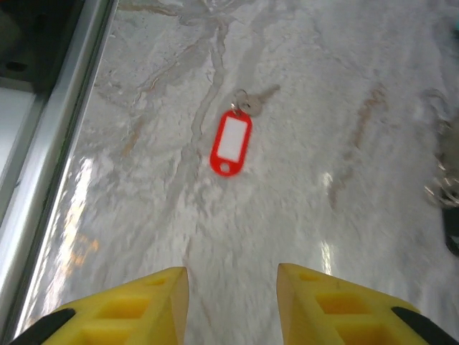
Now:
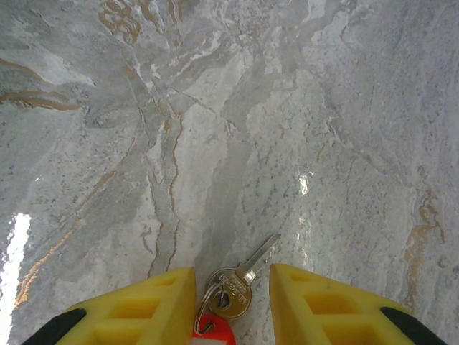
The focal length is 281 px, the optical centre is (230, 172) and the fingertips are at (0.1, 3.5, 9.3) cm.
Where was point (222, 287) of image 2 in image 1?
[247, 101]
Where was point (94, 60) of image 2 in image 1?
out of view
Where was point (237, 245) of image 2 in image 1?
[254, 86]
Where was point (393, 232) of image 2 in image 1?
[351, 99]
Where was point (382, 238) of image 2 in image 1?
[343, 100]
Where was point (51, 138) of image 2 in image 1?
[163, 27]
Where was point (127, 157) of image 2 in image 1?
[199, 40]
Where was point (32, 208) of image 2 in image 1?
[155, 54]
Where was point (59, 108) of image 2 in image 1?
[167, 14]
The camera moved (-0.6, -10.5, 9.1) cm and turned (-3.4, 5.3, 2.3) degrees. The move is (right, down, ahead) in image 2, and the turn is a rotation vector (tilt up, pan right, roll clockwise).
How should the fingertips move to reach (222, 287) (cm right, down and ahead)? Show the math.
Same point in image 1: (247, 101)
Lens distortion: small
With the camera's turn undone = (247, 101) rotated by (3.4, -5.3, -2.3) degrees = (218, 83)
Parallax in y = 83 - 287 = -204 px
Pixels from centre = 83 - 172 = -89 px
Depth = (focal length · move down - pixels from centre · move ahead) / parallax = (281 · (-10.5) - (-89) · 9.1) / (-204) = (-2950.5 - (-809.9)) / (-204) = -2140.6 / (-204) = 10.5 cm
Right of the camera = (x - centre x) · depth / focal length = (222 - 230) · 10.5 / 281 = -0.3 cm
Down from the camera = (y - centre y) · depth / focal length = (287 - 172) · 10.5 / 281 = 4.3 cm
Offset = (right, down, depth) - fingertips = (-0.3, 4.3, 10.5) - (0.1, 3.5, 9.3) = (-0.4, 0.8, 1.2) cm
Between the fingers? maybe
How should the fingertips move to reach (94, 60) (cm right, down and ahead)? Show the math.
Same point in image 1: out of view, so can't triangulate
Estimated depth ≈ 11.6 cm
Right of the camera = (x - centre x) · depth / focal length = (94 - 230) · 11.6 / 281 = -5.6 cm
Down from the camera = (y - centre y) · depth / focal length = (60 - 172) · 11.6 / 281 = -4.6 cm
Offset = (right, down, depth) - fingertips = (-5.6, -4.6, 11.6) - (0.1, 3.5, 9.3) = (-5.7, -8.1, 2.3) cm
Between the fingers? no
